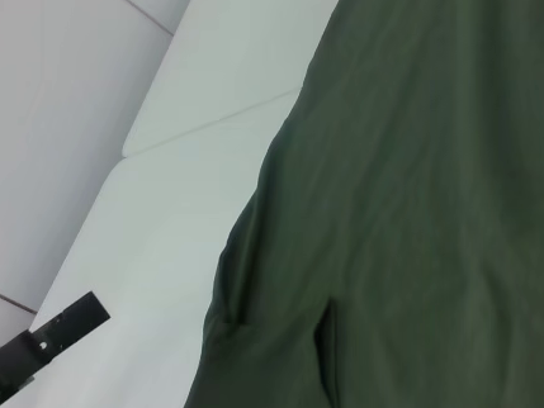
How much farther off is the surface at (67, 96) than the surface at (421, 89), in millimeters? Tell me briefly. 455 millimetres behind.
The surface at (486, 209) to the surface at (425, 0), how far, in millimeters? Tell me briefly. I get 207 millimetres.
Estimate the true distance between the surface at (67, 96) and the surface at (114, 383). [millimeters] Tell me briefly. Best guess: 441 millimetres.
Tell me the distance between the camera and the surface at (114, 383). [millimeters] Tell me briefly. 609 millimetres, roughly.
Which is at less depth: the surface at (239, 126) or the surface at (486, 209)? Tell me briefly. The surface at (486, 209) is nearer the lens.
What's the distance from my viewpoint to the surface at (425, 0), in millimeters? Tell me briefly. The surface at (425, 0) sits about 529 millimetres away.
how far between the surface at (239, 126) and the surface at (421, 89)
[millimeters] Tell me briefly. 234 millimetres or so.
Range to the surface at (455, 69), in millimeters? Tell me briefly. Around 457 millimetres.
